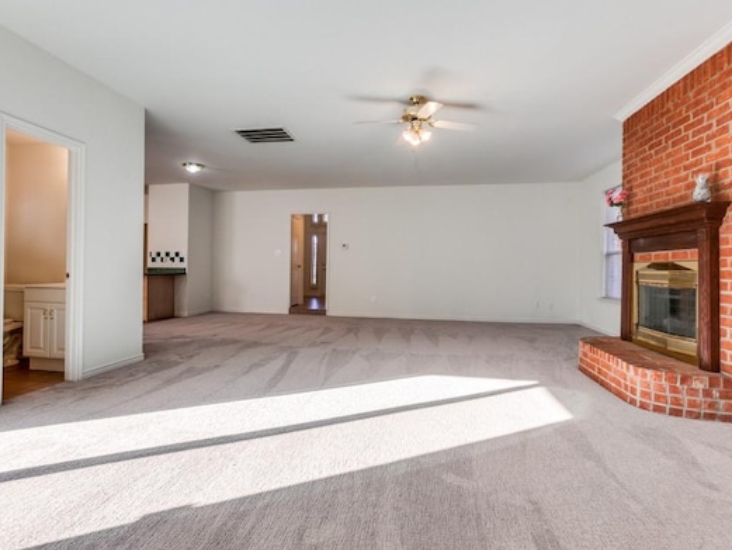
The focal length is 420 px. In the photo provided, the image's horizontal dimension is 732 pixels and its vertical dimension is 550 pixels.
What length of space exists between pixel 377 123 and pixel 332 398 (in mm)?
2862

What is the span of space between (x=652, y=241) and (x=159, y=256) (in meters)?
7.80

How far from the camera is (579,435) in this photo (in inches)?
99.1

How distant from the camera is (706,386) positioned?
2840 millimetres

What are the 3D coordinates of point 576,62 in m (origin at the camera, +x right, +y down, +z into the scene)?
(1.61, -1.63, 3.22)

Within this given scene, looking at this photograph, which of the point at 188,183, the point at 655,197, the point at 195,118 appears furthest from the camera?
the point at 188,183

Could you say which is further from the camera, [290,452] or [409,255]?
[409,255]

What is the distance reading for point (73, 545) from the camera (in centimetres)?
143

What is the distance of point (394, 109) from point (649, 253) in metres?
2.67

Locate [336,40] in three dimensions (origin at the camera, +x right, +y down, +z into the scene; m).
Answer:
(-0.21, -1.64, 2.87)

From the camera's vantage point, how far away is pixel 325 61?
3.18 metres

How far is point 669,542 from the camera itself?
1.55 meters

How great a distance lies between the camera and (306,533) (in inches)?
60.3

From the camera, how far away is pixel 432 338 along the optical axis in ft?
19.2

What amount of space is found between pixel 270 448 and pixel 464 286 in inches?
244

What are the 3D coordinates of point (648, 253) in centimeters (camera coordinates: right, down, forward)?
(248, -19, 376)

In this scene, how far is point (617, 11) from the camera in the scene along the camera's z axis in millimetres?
2567

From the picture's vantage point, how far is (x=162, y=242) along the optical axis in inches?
313

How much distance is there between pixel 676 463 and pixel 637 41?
8.82 ft

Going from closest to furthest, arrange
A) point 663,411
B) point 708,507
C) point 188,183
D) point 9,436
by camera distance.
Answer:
point 708,507 → point 9,436 → point 663,411 → point 188,183

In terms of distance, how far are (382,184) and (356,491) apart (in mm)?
6651

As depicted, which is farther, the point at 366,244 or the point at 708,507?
the point at 366,244

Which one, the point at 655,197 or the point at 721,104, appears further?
the point at 655,197
